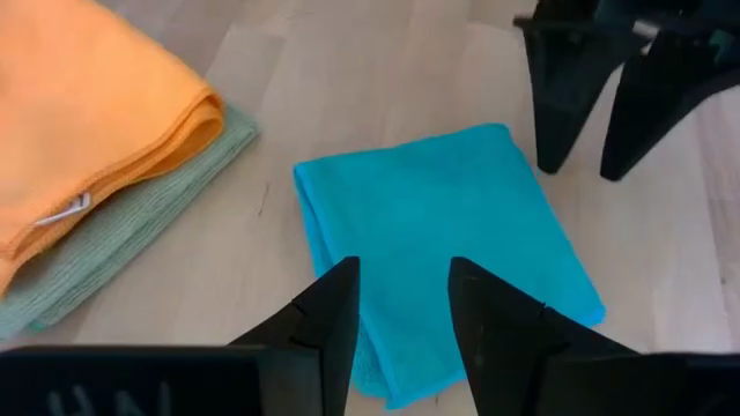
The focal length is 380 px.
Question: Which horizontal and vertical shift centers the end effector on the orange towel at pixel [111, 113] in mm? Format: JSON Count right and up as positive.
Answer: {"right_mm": -164, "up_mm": 35}

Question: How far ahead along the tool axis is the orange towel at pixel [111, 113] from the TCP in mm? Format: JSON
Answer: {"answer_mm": 126}

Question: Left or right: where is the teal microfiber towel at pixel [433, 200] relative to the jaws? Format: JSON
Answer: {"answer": "right"}

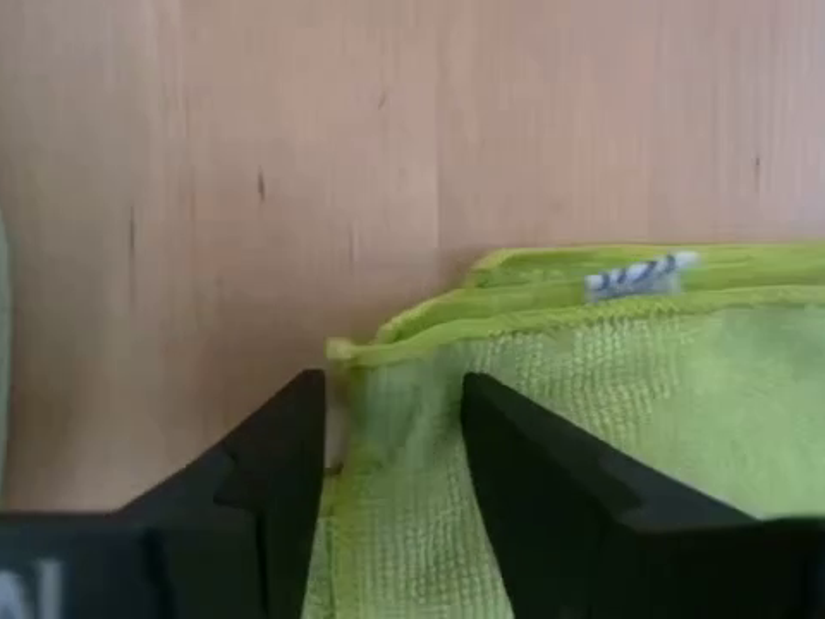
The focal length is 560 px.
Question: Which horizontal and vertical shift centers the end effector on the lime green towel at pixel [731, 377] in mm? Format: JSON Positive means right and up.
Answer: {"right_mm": 69, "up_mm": 3}

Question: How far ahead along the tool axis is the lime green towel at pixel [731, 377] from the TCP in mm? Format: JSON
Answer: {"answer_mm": 7}

